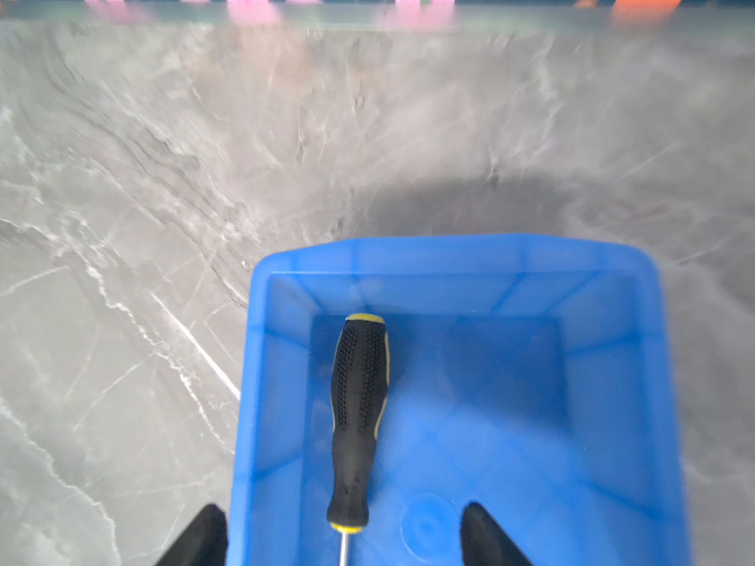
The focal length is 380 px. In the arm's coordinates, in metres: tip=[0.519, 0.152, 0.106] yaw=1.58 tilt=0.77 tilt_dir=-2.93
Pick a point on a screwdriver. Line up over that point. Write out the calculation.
Screwdriver: pixel (357, 414)
Spot straight below the gripper: (356, 484)
Offset right in the image: about 0.001 m
Offset up in the image: about 0.026 m
Image right, in the arm's axes = (cos(yaw), sin(yaw)) = (cos(1.58), sin(1.58)) = (-0.009, 1.000)
Image up, in the arm's axes = (-sin(yaw), cos(yaw)) = (-1.000, -0.009)
Move = offset right * image right + offset up * image up = 0.001 * (-0.009, 1.000) + 0.026 * (-1.000, -0.009) = (-0.026, 0.001) m
New position = tip + move = (0.519, 0.152) + (-0.026, 0.001) = (0.493, 0.153) m
Length of the move = sqrt((-0.026)^2 + 0.001^2) = 0.026 m
Already lined up (within 0.02 m)? 0.026 >= 0.02, so no
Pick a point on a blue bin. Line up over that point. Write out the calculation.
Blue bin: pixel (445, 249)
Spot straight below the gripper: (356, 484)
Offset right in the image: about 0.037 m
Offset up in the image: about 0.076 m
Image right, in the arm's axes = (cos(yaw), sin(yaw)) = (cos(1.58), sin(1.58)) = (-0.009, 1.000)
Image up, in the arm's axes = (-sin(yaw), cos(yaw)) = (-1.000, -0.009)
Move = offset right * image right + offset up * image up = 0.037 * (-0.009, 1.000) + 0.076 * (-1.000, -0.009) = (-0.076, 0.036) m
New position = tip + move = (0.519, 0.152) + (-0.076, 0.036) = (0.443, 0.188) m
Length of the move = sqrt((-0.076)^2 + 0.036^2) = 0.084 m
Already lined up (within 0.02 m)? 0.084 >= 0.02, so no
